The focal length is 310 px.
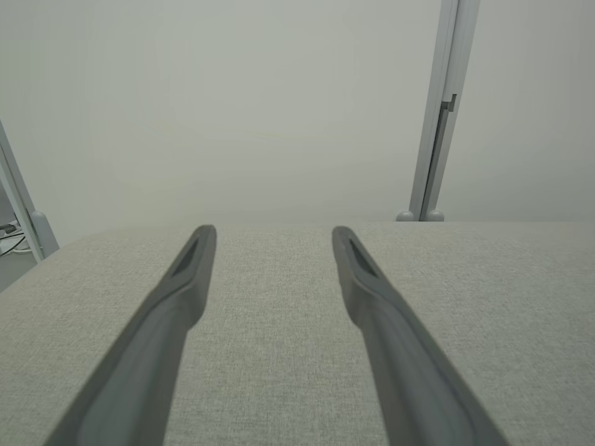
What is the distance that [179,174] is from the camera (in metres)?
0.707

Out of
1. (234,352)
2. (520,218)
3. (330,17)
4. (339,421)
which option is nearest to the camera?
(339,421)

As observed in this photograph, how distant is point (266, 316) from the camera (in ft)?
0.901

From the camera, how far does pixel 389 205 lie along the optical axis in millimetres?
730

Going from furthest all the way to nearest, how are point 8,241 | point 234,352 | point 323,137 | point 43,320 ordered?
point 8,241 → point 323,137 → point 43,320 → point 234,352

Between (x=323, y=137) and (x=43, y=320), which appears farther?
(x=323, y=137)

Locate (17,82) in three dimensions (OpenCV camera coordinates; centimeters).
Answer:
(-61.8, -31.0, 61.0)

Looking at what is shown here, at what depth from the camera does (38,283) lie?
34.0 cm

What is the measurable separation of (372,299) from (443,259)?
304mm

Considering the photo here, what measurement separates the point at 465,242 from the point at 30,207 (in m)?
1.006

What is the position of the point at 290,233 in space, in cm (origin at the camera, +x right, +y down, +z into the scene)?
(-0.9, 1.3, 41.7)

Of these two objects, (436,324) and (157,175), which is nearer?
(436,324)

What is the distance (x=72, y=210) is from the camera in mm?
767

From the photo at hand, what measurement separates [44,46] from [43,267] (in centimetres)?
50.5

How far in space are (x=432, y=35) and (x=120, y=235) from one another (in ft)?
2.123

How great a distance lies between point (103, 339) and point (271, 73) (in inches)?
21.21

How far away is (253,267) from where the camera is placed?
34.2cm

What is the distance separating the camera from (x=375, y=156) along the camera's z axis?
0.673 meters

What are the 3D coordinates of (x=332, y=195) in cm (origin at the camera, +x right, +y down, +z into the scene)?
(8.3, -6.6, 72.1)

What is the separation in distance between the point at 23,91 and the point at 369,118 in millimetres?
764

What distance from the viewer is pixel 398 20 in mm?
548

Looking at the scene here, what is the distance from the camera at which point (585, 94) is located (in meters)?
0.603
